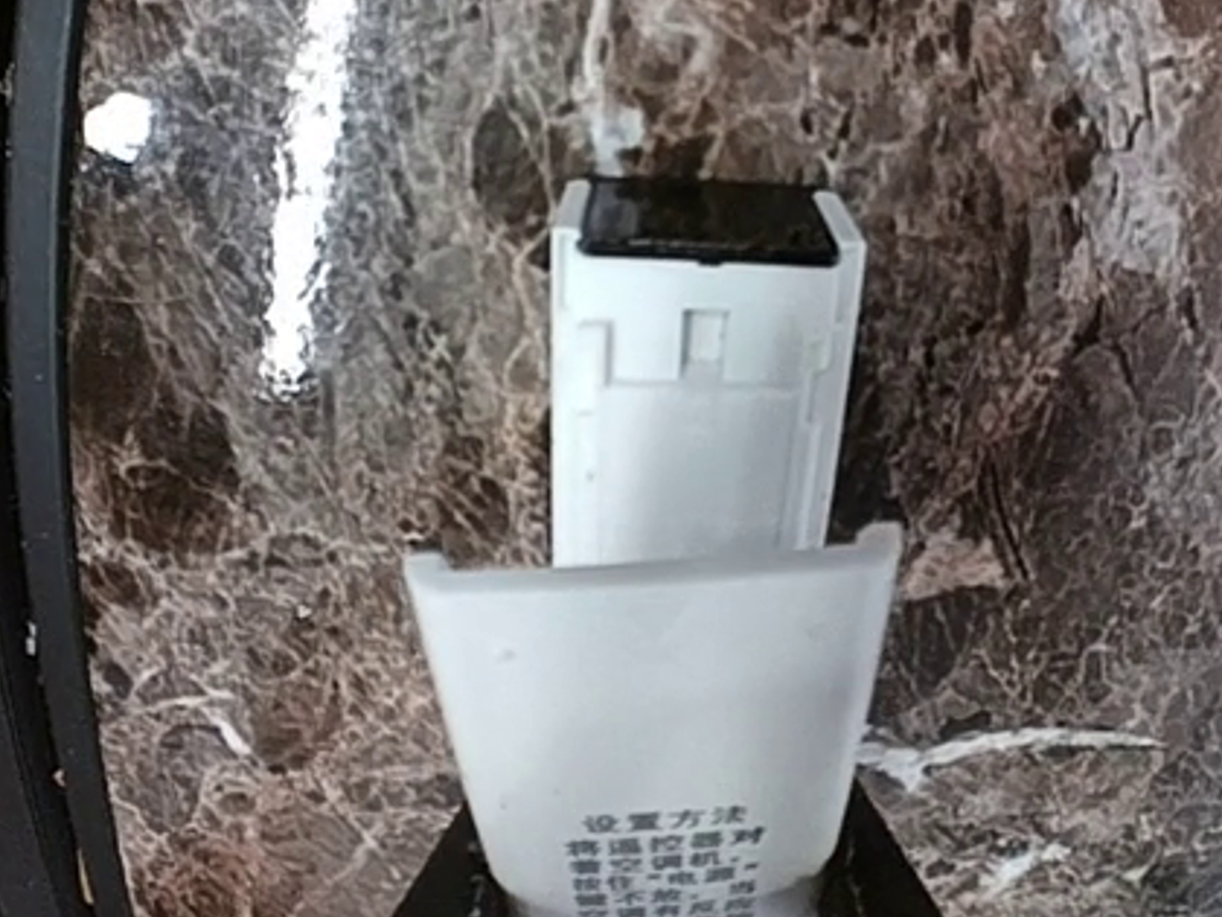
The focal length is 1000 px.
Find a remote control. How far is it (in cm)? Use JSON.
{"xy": [702, 397], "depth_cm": 9.6}
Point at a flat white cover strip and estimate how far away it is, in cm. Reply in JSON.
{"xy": [644, 717], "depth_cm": 6.2}
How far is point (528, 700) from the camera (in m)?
0.060
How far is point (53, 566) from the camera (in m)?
0.132
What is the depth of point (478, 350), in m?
0.119
